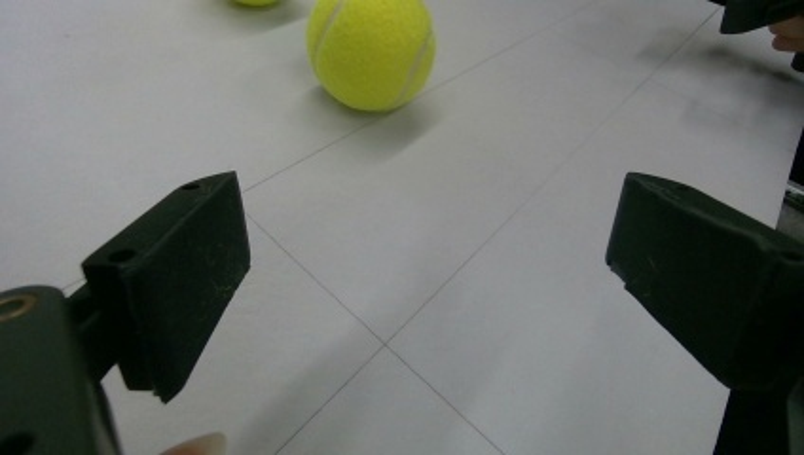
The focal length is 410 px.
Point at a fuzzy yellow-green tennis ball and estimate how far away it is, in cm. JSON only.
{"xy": [370, 35], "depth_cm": 18.5}
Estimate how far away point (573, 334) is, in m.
0.17
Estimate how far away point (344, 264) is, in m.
0.17
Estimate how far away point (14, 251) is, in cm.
14.7
